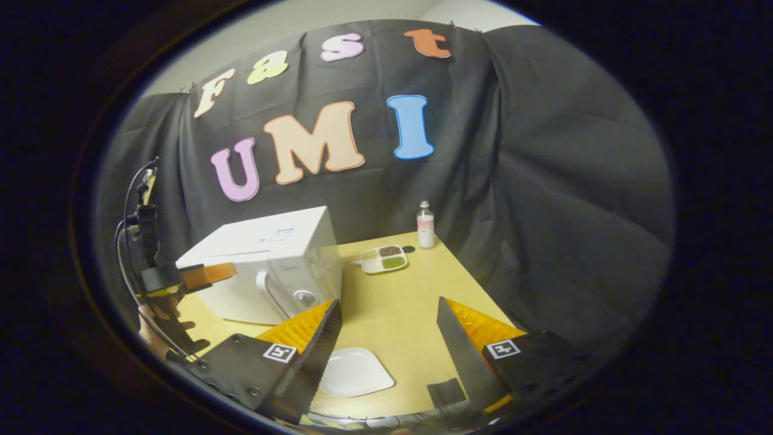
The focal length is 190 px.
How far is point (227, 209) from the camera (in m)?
0.69
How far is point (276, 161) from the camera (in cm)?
65.5
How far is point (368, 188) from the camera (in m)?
0.76
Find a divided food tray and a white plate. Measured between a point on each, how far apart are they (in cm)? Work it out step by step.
Divided food tray: pixel (384, 258), depth ≈ 67.5 cm
White plate: pixel (355, 361), depth ≈ 29.5 cm
Offset across the image ≈ 18.7 cm
Depth offset = 67.5 - 29.5 = 38.0 cm
Straight-line distance = sqrt(offset across the image^2 + depth offset^2) = sqrt(18.7^2 + 38.0^2) = 42.4 cm
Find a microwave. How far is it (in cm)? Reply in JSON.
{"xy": [280, 246], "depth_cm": 33.3}
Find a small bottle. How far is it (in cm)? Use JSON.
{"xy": [425, 218], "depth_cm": 66.4}
